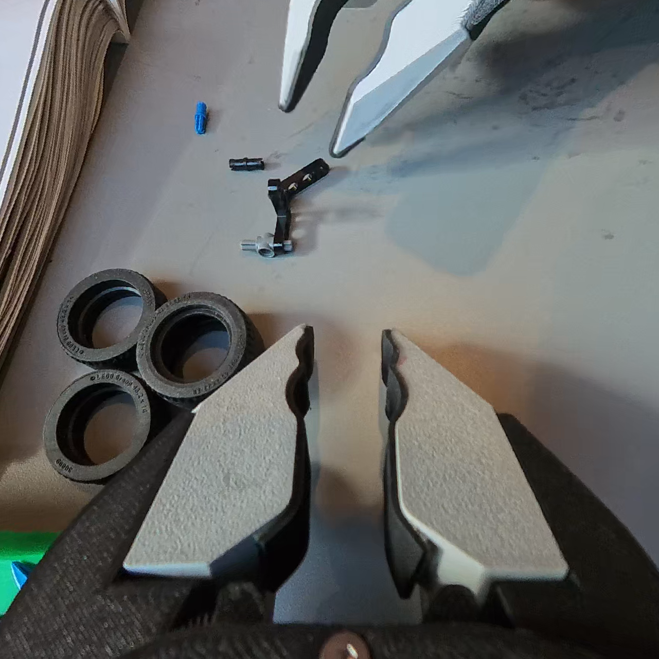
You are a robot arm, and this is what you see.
### I need to know which of the spot at pixel (x=306, y=3) and the spot at pixel (x=232, y=35) is farther from the camera. Answer in a sentence.
Of the spot at pixel (x=306, y=3) and the spot at pixel (x=232, y=35), the one with the larger depth is the spot at pixel (x=232, y=35).

### distance from camera to the spot at pixel (x=495, y=377)? Measure in cm. Answer in a sentence.
The camera is separated from the spot at pixel (x=495, y=377) by 15.3 centimeters.

### Tell me whether the spot at pixel (x=176, y=488) is closer to the camera than the spot at pixel (x=119, y=345).
Yes

